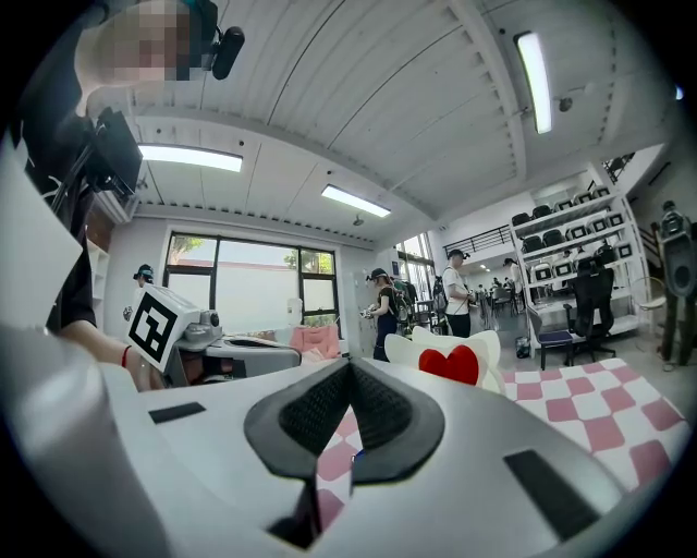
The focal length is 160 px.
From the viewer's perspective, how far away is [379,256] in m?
4.926

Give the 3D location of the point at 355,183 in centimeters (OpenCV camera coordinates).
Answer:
(6.5, -146.8, 234.4)

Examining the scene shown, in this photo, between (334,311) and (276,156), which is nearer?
(276,156)

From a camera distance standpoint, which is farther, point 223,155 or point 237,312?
point 237,312

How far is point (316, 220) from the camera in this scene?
332.0cm

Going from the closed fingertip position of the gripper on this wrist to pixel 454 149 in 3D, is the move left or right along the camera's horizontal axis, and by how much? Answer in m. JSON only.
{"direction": "right", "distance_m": 1.414}

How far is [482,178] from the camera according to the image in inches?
84.74

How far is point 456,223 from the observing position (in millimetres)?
5910

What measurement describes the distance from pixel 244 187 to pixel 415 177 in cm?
264.8

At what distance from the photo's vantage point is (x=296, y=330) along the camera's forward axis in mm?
2236

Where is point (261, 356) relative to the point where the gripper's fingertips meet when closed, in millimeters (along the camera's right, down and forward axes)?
(-82, 25, 37)

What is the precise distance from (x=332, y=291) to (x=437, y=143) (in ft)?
11.665

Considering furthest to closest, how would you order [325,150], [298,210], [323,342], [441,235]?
[441,235] > [298,210] > [323,342] > [325,150]

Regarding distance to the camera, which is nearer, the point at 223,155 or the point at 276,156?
the point at 223,155

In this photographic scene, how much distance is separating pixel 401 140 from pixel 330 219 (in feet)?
6.749

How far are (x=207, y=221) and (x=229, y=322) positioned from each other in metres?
1.870

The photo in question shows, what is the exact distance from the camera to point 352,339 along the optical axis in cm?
359.5

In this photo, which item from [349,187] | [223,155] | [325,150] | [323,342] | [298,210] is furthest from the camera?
[298,210]

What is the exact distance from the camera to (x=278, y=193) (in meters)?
2.336

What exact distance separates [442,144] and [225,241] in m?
3.970

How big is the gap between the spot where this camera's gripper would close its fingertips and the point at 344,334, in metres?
3.904

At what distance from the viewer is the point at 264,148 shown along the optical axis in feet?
4.967

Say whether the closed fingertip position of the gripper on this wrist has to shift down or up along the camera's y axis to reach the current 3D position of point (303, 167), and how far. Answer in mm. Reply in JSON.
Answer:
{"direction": "up", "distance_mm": 1541}

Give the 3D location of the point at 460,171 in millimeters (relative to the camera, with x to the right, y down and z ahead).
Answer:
(1738, -1706, 2076)

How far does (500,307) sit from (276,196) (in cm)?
573.7

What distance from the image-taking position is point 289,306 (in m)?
2.861

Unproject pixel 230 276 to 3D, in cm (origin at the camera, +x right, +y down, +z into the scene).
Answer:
(-231.4, -3.9, 273.6)
